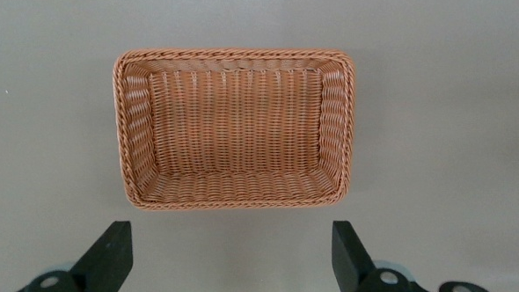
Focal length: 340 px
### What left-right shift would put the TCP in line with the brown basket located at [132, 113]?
Left 17.0 centimetres.

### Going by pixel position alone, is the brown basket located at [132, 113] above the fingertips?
Yes.

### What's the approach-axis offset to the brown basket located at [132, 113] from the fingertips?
About 33.8 centimetres.

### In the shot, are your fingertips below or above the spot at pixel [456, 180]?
Below.

